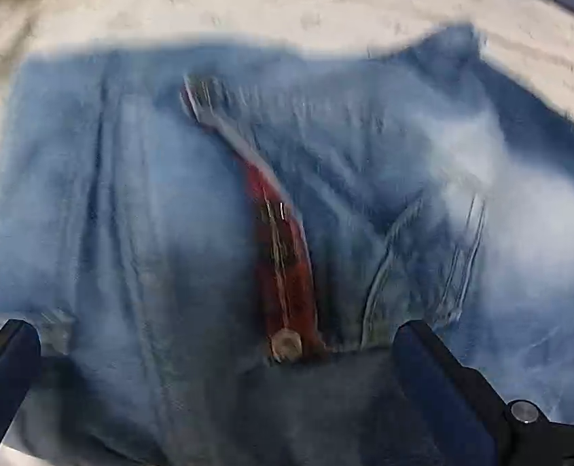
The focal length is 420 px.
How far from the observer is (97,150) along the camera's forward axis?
145 millimetres

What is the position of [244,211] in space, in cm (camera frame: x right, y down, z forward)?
(-1.4, -0.7, 14.3)

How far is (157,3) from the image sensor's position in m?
0.270

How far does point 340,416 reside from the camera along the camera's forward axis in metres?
0.126

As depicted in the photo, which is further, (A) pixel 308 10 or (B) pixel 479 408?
(A) pixel 308 10

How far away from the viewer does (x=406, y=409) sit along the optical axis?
134 millimetres

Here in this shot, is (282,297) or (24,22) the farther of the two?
(24,22)

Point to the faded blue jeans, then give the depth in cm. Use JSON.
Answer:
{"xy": [189, 254], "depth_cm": 13.4}

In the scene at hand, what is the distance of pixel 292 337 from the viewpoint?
0.434 ft

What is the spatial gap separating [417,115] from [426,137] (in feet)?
0.044

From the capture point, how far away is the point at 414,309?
0.491 ft

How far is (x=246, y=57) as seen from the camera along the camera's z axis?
178 millimetres

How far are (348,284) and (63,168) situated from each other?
0.375 ft

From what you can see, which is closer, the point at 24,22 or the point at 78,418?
the point at 78,418

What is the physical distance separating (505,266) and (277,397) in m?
0.133

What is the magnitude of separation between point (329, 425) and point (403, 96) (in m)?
0.155

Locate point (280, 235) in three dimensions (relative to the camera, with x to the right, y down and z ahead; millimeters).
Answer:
(-2, 1, 141)

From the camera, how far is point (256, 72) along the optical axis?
6.91 inches
